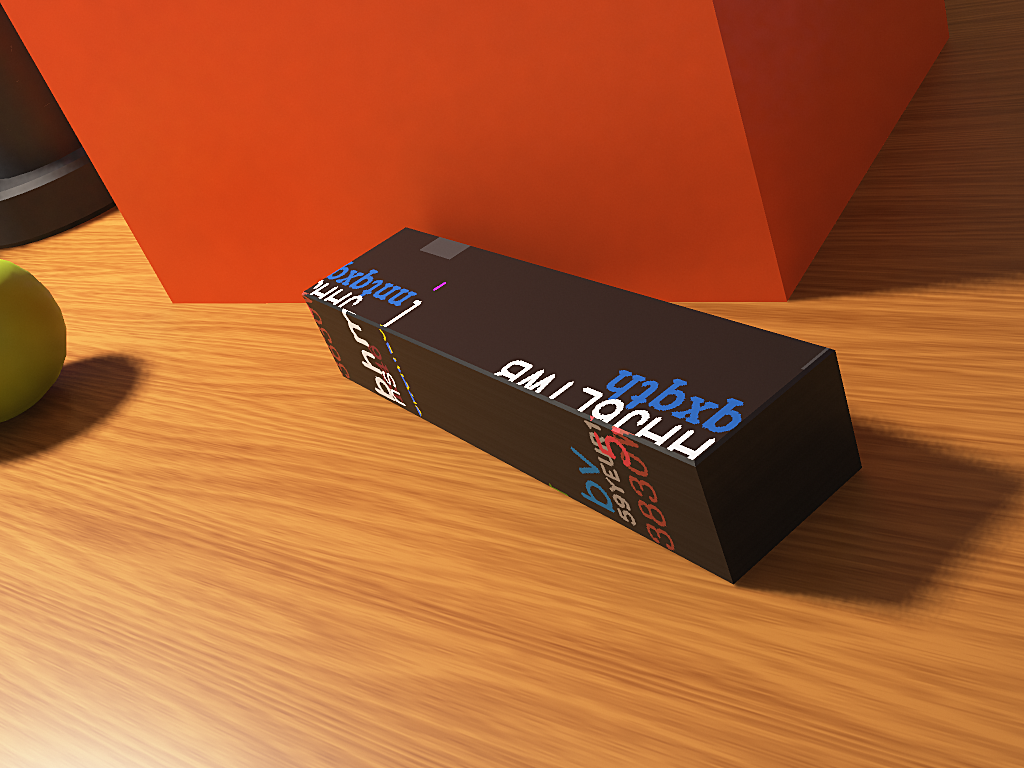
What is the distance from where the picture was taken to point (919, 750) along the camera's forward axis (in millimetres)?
209

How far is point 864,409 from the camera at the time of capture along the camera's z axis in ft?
0.966

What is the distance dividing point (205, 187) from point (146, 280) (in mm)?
123

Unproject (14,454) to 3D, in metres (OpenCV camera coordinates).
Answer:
(-0.196, 0.028, 0.449)

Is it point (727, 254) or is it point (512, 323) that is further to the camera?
point (727, 254)

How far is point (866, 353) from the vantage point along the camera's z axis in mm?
314

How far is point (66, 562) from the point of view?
0.367 metres

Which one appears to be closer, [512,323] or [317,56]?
[512,323]

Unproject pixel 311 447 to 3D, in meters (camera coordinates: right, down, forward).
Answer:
(-0.066, 0.021, 0.375)

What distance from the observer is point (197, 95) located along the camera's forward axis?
1.407 feet

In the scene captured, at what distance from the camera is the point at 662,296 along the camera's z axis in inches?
14.71

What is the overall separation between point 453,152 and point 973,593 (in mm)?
222

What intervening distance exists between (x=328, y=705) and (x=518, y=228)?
180 mm

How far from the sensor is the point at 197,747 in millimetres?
275

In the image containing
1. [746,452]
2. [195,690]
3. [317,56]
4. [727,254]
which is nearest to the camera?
[746,452]

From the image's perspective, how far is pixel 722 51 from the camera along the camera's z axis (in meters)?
0.309

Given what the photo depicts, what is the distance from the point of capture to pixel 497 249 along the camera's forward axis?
1.308ft

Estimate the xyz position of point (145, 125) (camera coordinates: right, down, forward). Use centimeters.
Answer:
(-14.7, -10.4, 45.6)

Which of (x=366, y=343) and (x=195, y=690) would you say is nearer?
(x=195, y=690)

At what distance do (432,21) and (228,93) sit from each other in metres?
0.105

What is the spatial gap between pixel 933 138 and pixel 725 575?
22.2 cm

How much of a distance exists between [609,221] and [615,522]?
11.5 cm

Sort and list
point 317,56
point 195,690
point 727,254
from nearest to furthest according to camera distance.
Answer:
point 195,690 < point 727,254 < point 317,56
